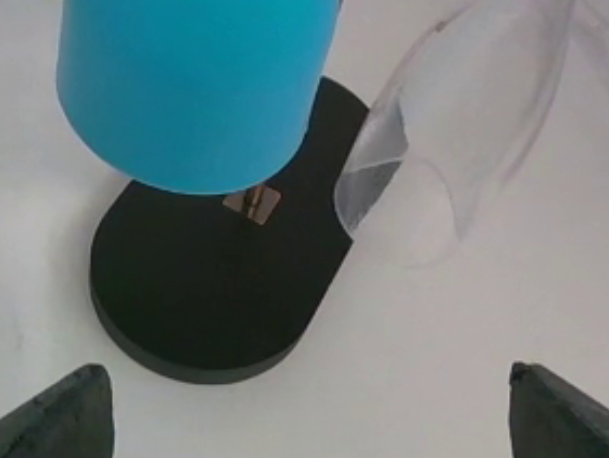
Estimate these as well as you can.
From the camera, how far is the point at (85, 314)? roughly 423 millimetres
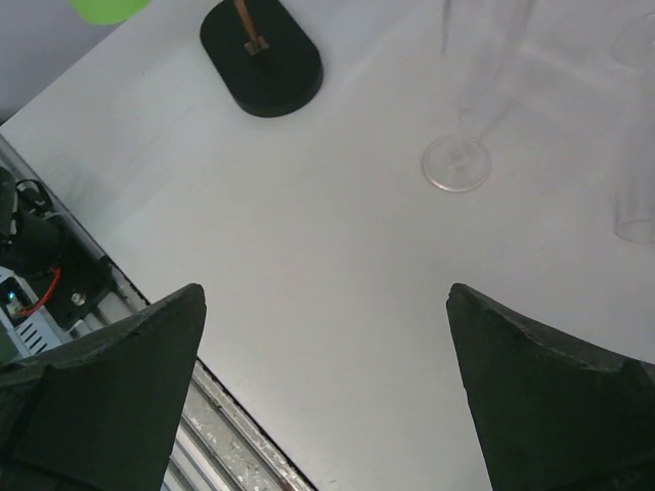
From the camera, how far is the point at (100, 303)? roughly 427 millimetres
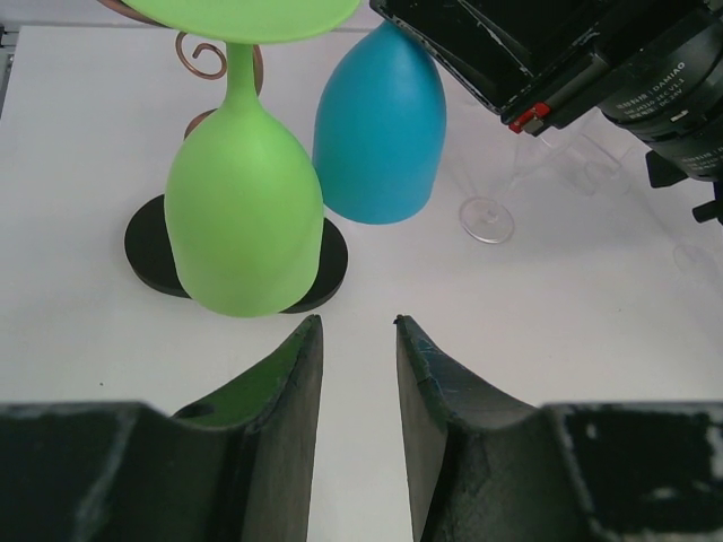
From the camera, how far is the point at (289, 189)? roughly 189 millimetres
